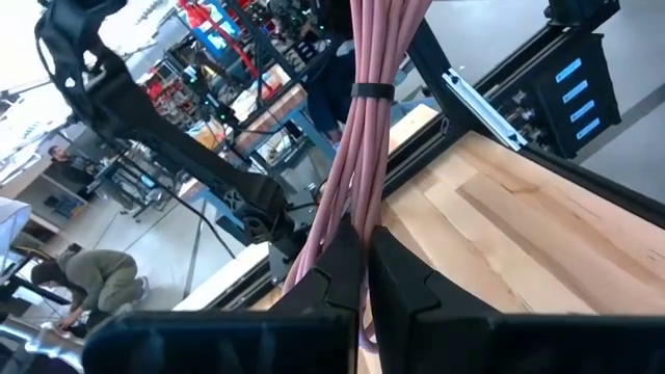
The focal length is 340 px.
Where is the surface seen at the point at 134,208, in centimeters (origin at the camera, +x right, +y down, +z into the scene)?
(-310.8, 28.0, 518.6)

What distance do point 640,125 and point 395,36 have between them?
5.560 ft

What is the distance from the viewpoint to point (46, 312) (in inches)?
128.98

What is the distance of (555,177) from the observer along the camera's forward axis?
0.40 m

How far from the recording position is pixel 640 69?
148.0cm

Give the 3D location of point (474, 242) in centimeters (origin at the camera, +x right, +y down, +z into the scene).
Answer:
(17.2, 6.5, 41.4)

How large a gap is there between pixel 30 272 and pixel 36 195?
223.0cm

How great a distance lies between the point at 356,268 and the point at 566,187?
15.93 inches

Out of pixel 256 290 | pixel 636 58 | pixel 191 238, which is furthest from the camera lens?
pixel 191 238

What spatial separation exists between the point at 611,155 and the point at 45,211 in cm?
632.5

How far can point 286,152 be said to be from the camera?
260.3 cm

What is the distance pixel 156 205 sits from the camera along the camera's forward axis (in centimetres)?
520.5

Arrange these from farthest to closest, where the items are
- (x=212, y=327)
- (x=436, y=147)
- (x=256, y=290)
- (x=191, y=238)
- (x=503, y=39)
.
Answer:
(x=191, y=238) → (x=503, y=39) → (x=256, y=290) → (x=436, y=147) → (x=212, y=327)

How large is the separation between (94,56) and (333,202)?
1.531ft

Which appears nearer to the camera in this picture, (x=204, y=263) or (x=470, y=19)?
(x=470, y=19)

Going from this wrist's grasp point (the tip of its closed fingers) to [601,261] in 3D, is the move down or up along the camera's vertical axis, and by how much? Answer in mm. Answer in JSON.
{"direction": "down", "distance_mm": 48}

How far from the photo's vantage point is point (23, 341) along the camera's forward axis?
44.1 cm

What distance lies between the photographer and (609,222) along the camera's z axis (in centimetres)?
33.0

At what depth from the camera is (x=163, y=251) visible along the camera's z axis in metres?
3.88

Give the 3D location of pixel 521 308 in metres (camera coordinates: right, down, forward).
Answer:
(0.184, 0.116, 0.330)

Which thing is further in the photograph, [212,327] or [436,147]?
[436,147]

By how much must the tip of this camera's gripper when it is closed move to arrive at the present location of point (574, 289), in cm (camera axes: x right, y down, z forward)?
(21.4, 7.4, 20.3)

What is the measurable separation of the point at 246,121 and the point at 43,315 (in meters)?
3.32

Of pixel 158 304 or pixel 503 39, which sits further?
pixel 158 304

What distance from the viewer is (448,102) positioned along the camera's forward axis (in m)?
0.53

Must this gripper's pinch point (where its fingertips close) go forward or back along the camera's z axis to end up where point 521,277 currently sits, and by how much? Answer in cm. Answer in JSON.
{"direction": "forward", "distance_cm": 23.9}

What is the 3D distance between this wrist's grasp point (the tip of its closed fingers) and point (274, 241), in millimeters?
484
